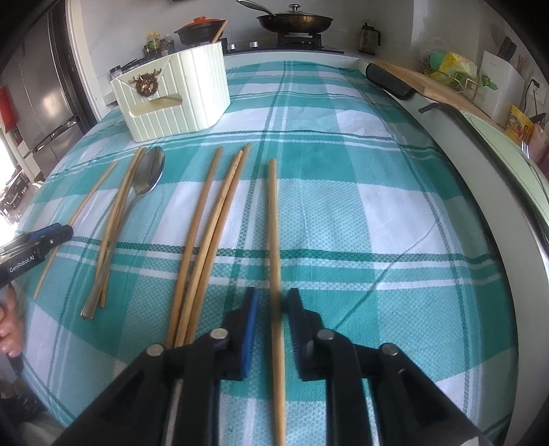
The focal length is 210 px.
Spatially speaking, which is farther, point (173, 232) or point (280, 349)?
point (173, 232)

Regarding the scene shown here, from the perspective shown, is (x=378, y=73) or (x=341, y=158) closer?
(x=341, y=158)

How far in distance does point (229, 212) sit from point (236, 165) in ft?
0.19

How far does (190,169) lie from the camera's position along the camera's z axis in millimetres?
209

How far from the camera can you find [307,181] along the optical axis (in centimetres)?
18.7

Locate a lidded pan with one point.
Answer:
[294,20]

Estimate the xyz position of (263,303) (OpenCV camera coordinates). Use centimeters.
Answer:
(-0.5, 4.1, 12.7)

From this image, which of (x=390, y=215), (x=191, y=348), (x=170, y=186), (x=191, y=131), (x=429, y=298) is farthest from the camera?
(x=191, y=131)

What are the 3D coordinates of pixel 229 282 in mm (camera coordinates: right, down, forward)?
(-28, 30, 137)

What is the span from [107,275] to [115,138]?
34.1cm

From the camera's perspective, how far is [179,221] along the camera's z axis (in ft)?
0.56

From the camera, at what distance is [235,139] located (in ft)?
0.78

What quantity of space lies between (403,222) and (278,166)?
0.13 metres

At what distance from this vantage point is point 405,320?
0.365ft

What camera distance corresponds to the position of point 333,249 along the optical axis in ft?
0.48

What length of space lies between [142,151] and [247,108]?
0.18m

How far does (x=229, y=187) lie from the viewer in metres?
0.18

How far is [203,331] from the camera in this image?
118 mm
